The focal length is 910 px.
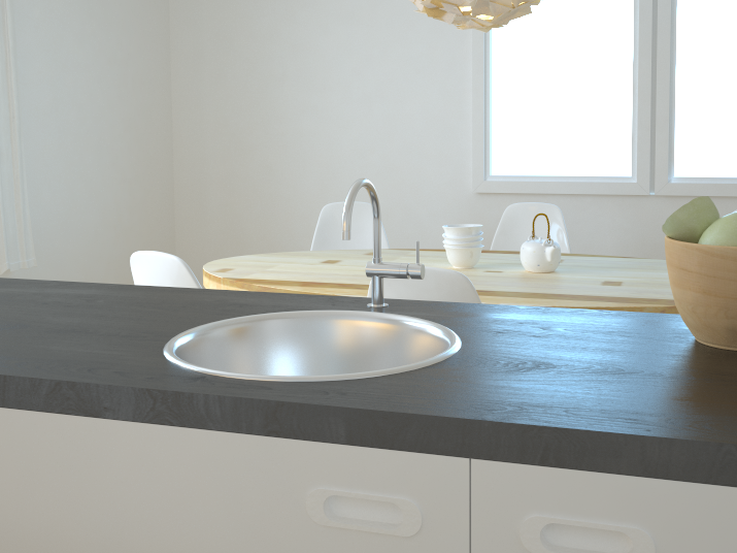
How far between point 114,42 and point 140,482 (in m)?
4.31

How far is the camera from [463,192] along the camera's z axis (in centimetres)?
498

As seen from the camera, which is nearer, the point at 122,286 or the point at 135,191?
the point at 122,286

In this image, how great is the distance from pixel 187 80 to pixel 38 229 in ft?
4.75

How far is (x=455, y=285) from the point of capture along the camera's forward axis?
2.26m

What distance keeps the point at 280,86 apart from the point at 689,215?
4280mm

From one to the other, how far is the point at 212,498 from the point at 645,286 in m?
2.21

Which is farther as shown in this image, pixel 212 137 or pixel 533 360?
pixel 212 137

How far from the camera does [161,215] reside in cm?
548

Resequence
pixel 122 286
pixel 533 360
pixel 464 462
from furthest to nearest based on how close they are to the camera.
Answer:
pixel 122 286 > pixel 533 360 > pixel 464 462

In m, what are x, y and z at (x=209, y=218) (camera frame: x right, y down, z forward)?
(-0.96, -0.35, 5.54)

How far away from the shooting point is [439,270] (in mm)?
2257

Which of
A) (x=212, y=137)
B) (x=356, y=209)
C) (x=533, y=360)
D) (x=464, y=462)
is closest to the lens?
(x=464, y=462)

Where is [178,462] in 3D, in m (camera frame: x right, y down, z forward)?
(-0.21, 0.21, 1.06)

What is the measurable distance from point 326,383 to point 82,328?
49cm

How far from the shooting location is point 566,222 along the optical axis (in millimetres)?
4812

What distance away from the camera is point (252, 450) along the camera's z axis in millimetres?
1023

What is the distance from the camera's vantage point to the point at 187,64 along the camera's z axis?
5438mm

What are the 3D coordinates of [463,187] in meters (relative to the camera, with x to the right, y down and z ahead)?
(0.52, -0.49, 4.97)

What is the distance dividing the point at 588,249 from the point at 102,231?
2600 millimetres

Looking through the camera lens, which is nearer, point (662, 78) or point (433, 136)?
point (662, 78)

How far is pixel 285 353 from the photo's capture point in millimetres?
1445

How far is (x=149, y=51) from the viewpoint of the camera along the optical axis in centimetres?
526
